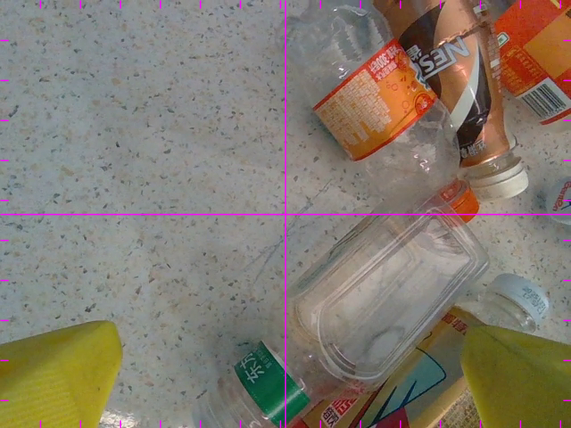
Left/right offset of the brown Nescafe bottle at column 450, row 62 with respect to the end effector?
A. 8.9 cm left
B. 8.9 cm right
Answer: B. 8.9 cm right
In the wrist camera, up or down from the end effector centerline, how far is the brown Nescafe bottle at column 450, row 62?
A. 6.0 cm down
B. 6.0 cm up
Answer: B. 6.0 cm up
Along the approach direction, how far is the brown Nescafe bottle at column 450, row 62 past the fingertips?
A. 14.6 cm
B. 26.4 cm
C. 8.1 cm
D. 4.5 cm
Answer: A. 14.6 cm
